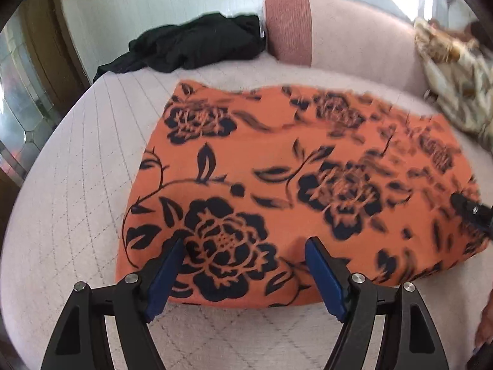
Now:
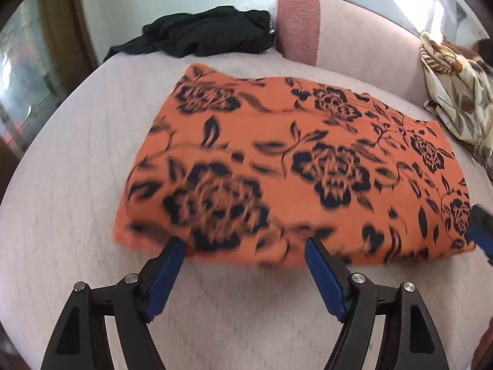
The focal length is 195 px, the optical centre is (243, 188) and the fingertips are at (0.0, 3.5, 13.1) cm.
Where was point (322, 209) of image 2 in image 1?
[333, 240]
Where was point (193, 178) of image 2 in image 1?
[190, 219]
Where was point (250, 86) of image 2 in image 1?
[244, 100]
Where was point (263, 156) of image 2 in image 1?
[265, 185]
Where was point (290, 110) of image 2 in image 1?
[290, 125]
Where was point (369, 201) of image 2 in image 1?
[382, 223]
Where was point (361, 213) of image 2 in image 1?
[374, 238]
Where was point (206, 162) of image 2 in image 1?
[204, 200]
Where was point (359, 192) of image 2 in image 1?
[371, 215]
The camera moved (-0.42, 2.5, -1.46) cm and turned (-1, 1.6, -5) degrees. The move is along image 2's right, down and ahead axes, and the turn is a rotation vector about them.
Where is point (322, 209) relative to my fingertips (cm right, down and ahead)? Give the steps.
Same point in image 1: (333, 240)
Lens distortion: too large to triangulate
Depth ≈ 13.9 cm
Right of the camera ≈ 6.0 cm
Down from the camera ≈ 1.7 cm
Offset = (right, down, depth) − fingertips = (6.0, 1.7, 13.9) − (0.0, 3.5, 13.1) = (6.0, -1.8, 0.8) cm
Would the fingertips close on that exact spot? no
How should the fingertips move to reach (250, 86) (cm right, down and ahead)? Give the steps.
Same point in image 1: (244, 100)
Lens distortion: too large to triangulate
Depth ≈ 21.7 cm
Right of the camera ≈ 0.9 cm
Down from the camera ≈ -12.6 cm
Offset = (right, down, depth) − fingertips = (0.9, -12.6, 21.7) − (0.0, 3.5, 13.1) = (0.9, -16.1, 8.6) cm
Would the fingertips close on that exact spot? no
